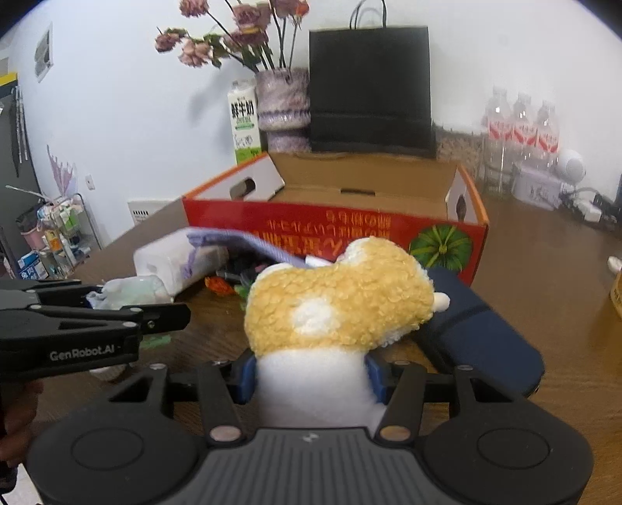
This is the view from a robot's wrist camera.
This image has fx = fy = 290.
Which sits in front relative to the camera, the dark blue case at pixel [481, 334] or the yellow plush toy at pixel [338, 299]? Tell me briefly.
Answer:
The yellow plush toy, I think.
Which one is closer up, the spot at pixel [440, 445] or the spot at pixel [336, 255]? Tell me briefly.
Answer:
The spot at pixel [440, 445] is nearer the lens.
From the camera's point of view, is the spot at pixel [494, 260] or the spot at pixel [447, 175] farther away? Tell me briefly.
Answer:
Farther: the spot at pixel [447, 175]
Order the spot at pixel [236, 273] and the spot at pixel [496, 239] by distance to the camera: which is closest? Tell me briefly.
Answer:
Looks like the spot at pixel [236, 273].
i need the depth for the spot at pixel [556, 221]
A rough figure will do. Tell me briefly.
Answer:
Roughly 38 centimetres from the viewpoint.
